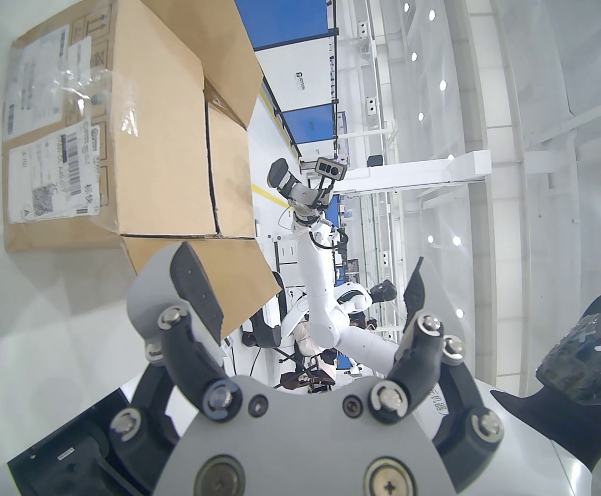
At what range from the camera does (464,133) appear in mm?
4635

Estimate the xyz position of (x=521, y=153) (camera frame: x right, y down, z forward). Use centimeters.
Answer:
(414.0, -183.3, 403.2)

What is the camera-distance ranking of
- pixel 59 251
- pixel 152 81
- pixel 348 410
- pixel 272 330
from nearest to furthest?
pixel 348 410, pixel 152 81, pixel 59 251, pixel 272 330

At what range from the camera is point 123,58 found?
176 mm

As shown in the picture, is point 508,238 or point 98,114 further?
point 508,238

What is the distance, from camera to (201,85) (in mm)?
298

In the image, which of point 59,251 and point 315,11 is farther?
point 315,11

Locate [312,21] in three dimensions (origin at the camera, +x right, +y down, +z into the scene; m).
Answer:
(0.047, -2.333, 2.177)

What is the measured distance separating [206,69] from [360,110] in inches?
242.78

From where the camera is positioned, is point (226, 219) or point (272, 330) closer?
point (226, 219)

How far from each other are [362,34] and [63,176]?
685.1 cm

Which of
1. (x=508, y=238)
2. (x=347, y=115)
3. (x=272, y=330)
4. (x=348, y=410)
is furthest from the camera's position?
(x=347, y=115)

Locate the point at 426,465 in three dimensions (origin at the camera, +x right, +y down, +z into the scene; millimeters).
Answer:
(26, 48, 46)

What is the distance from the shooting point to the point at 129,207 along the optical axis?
0.610ft

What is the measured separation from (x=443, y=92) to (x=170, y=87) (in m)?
6.384

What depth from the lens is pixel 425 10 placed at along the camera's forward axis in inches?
174.71

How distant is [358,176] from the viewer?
215.94 inches

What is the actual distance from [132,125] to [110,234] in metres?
0.098

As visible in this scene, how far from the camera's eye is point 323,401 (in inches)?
2.37

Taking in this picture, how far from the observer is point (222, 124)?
37.9 cm

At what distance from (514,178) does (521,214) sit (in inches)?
28.97

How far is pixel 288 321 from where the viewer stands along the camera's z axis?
216.4 cm

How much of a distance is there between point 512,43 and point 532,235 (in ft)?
11.685
